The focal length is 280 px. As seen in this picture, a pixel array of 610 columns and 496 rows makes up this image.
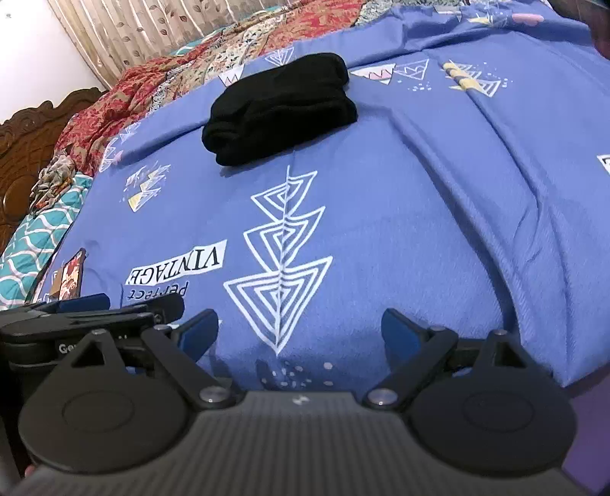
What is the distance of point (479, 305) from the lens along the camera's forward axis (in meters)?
0.14

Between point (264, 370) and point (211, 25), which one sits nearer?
point (264, 370)

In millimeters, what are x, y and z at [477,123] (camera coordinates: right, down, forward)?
(187, -127, 234)

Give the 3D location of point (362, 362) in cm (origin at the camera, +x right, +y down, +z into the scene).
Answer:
(4.0, 7.2, 16.3)

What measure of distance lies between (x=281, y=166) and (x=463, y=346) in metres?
0.29

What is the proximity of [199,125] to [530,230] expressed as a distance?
0.66 meters

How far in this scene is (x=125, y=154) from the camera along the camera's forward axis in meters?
0.70

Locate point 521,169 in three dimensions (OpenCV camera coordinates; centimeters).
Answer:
(18.5, -6.3, 17.6)

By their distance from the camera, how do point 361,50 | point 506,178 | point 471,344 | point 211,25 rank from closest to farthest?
point 471,344 < point 506,178 < point 361,50 < point 211,25

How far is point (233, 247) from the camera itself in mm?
276

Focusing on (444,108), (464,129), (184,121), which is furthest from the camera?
(184,121)

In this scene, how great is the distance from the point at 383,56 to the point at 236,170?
0.35 metres

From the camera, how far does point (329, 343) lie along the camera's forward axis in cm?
17.7

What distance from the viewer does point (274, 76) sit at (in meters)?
0.39

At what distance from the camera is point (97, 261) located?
39.6 centimetres

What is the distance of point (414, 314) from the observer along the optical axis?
0.16 metres

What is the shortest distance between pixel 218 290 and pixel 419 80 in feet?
1.28

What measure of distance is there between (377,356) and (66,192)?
1016mm

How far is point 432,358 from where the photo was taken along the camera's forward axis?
2.76 inches

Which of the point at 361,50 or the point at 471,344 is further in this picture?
the point at 361,50

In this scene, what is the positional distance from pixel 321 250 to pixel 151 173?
0.48 metres

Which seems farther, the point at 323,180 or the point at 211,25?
the point at 211,25

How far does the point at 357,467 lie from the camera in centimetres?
3.7
